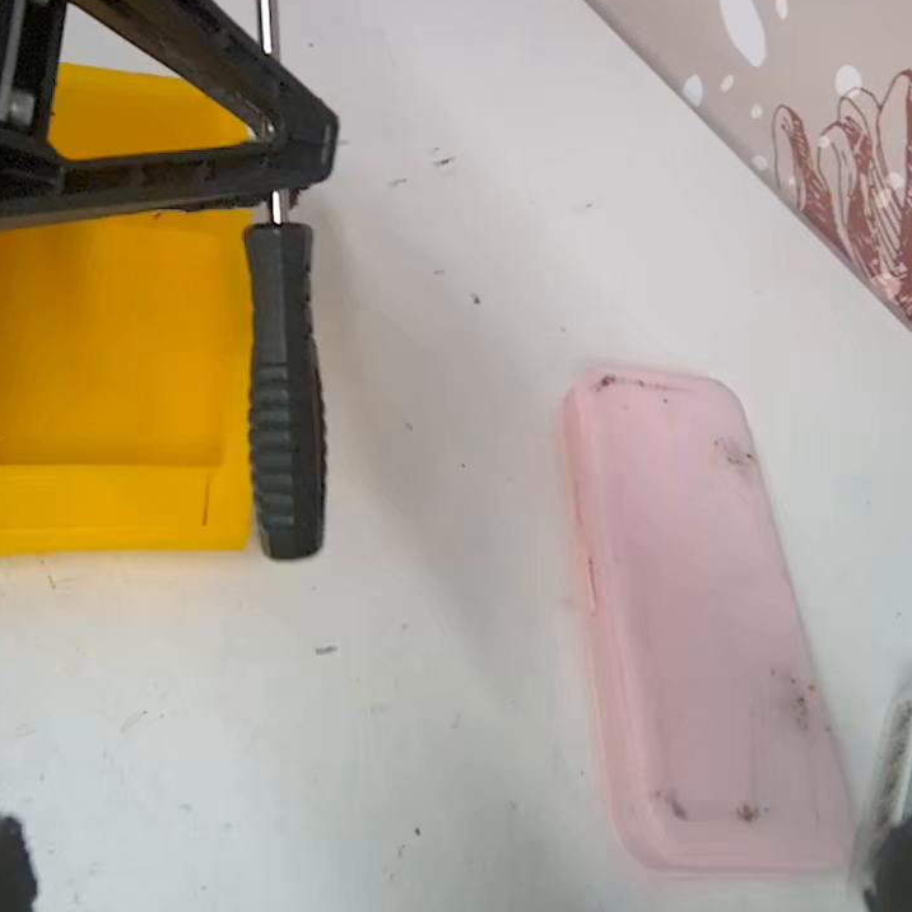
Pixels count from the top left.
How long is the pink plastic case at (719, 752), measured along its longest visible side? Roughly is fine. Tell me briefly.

I'd guess 8 inches.

